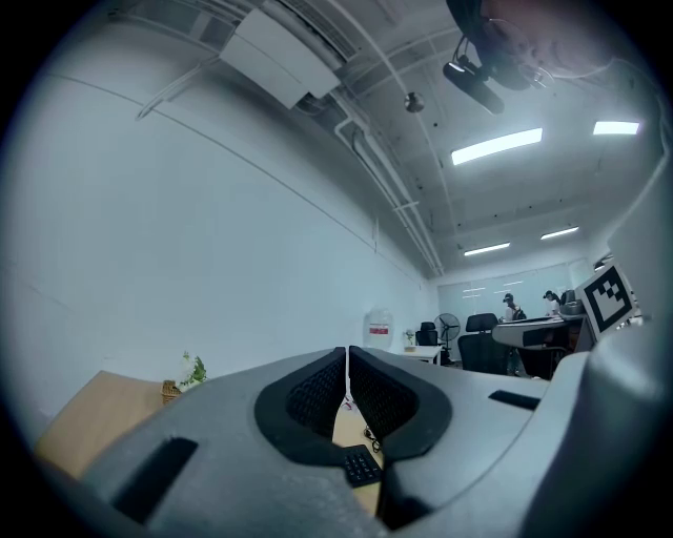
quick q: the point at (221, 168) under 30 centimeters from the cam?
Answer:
No
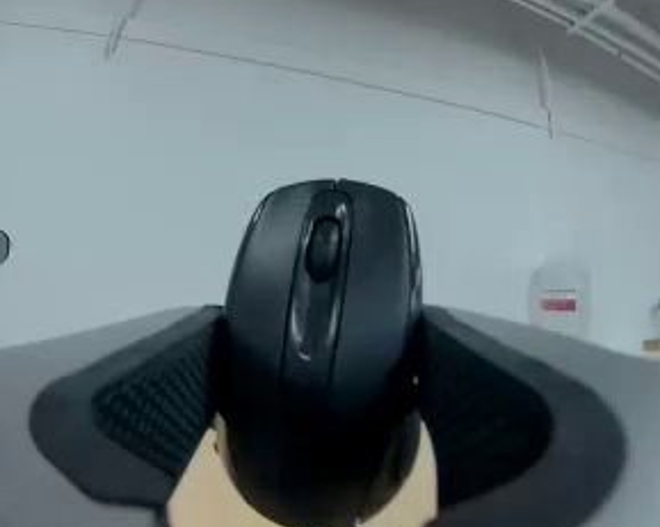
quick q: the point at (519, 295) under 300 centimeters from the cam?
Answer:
Yes
